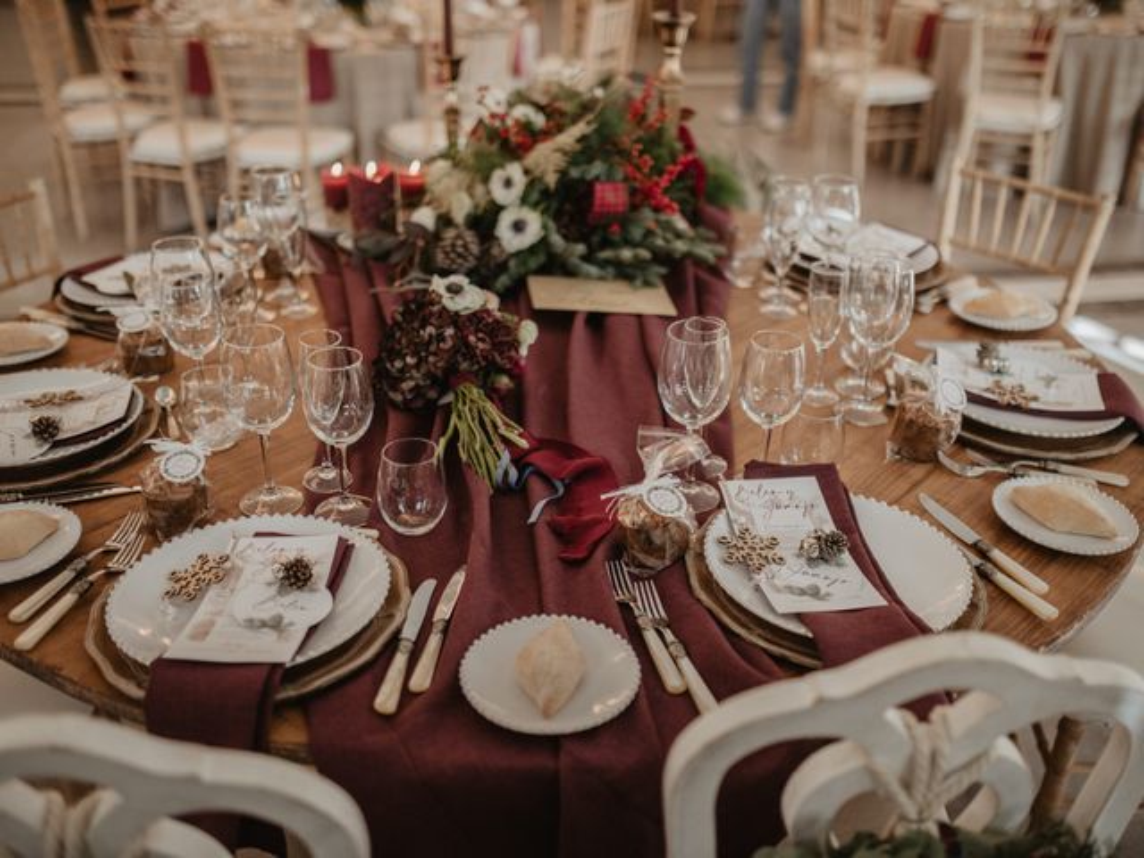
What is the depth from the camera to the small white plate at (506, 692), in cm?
100.6
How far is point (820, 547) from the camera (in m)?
1.176
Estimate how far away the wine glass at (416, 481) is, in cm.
124.1
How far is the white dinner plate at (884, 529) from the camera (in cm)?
117.7
